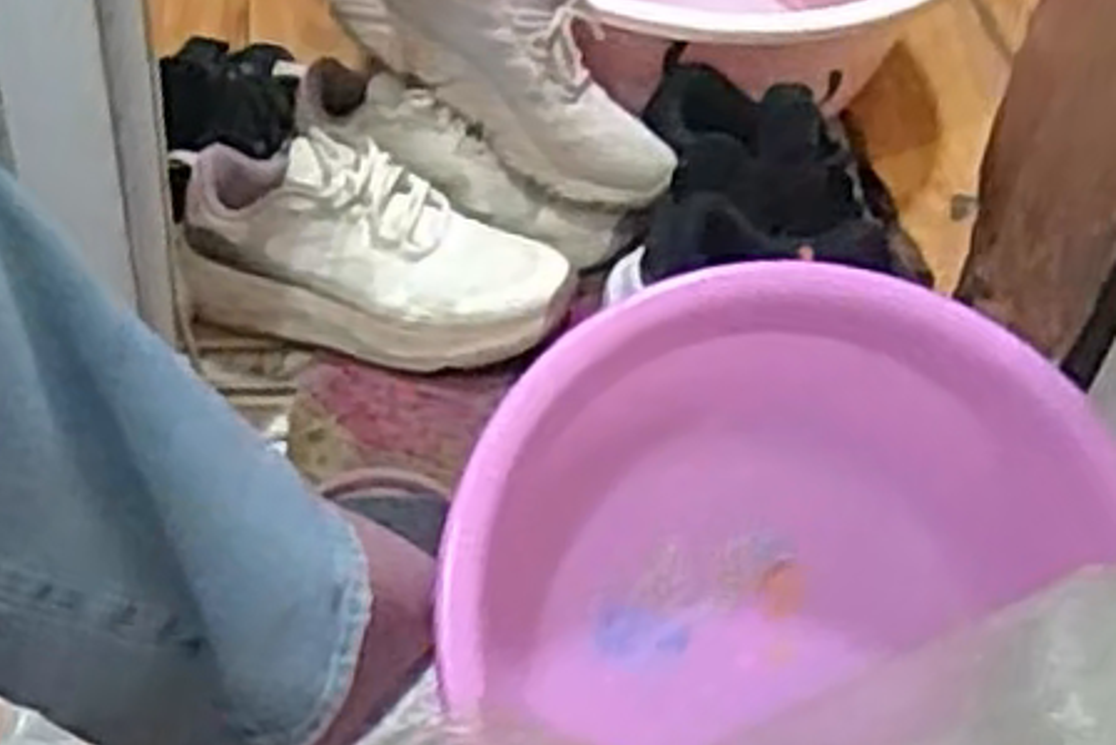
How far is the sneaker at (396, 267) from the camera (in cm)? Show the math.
Edges: (183, 207), (569, 302)
Physical size across the line of sight ~ 24.6 cm
Apparent size = sqrt((569 - 183)**2 + (302 - 207)**2) = 398 px
Focal length ~ 1600 px
Depth = focal length * physical size / apparent size = 1600 * 24.6 / 398 = 98.9 cm
